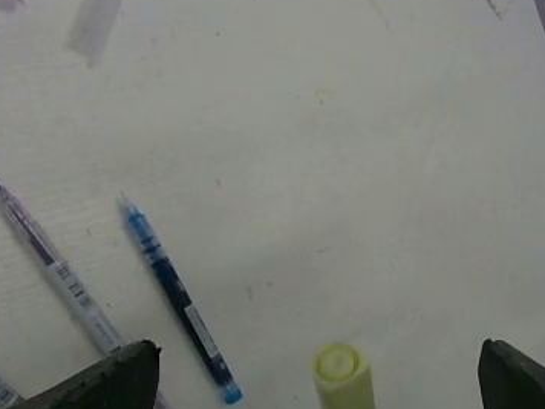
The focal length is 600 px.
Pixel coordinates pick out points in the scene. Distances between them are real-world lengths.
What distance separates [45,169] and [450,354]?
0.986 feet

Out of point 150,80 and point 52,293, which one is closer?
point 52,293

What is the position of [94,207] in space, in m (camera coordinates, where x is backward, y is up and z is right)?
(-0.309, -0.002, -0.086)

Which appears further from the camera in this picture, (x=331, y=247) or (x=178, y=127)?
(x=331, y=247)

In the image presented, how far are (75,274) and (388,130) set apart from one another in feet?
0.82

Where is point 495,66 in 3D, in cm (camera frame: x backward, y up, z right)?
(-55.1, 13.1, 21.1)

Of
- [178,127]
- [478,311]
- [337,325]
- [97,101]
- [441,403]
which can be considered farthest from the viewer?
[478,311]

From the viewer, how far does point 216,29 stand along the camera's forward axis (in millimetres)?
377

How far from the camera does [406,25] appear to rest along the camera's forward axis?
486 millimetres

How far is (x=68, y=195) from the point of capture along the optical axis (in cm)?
30.4

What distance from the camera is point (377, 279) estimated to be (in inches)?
15.91

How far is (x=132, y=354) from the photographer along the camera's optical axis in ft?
0.45

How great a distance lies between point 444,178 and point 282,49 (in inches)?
6.59

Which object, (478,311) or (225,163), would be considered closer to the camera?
(225,163)

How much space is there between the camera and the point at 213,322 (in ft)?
1.08

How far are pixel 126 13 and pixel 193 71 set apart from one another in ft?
0.15

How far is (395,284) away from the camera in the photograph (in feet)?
1.35

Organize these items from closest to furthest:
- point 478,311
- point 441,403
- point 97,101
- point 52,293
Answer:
point 52,293, point 97,101, point 441,403, point 478,311

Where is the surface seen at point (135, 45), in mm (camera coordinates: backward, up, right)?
(-343, 85, -72)

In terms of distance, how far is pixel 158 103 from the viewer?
34.3 cm

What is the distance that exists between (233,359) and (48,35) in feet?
0.62

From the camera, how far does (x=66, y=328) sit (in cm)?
28.7

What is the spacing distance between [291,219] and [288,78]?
0.10 m
